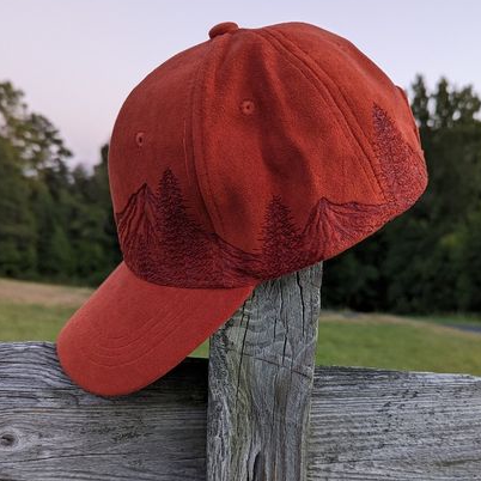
Prompt: Report the depth value at the surface at (194, 223). In m, please. No need to be exact. Leave out the unit.
Response: 0.47

Prompt: Is the orange baseball cap less than 0.7 meters away from where the picture was taken? Write 1 for yes and 0 for no.
Response: 1

Prompt: From this vantage point, how far off is the cap brim? In m, please. No need to be exact. Leave out the unit.
Response: 0.47

Prompt: How far is the orange baseball cap seen at (236, 190) to the cap brim seen at (140, 332)? In m, please. No need to be exact. Leave out the unit.
Response: 0.10

Prompt: How much distance separates the camera from the surface at (338, 466)? In m, please. No need to be exact. Leave out the unit.
Response: 0.50

Prompt: Compute the norm of the vector from the surface at (194, 223) to the surface at (370, 105). In m, please. No need to be exact. Leave out the unit.
Response: 0.12

Prompt: Is the surface at (287, 451) in excess of 0.2 meters from the lens? Write 1 for yes and 0 for no.
Response: 1

Prompt: Please tell me the depth of the surface at (370, 105) as seen from the camera. In m, please. No need to be exact. Leave out the unit.
Response: 0.47

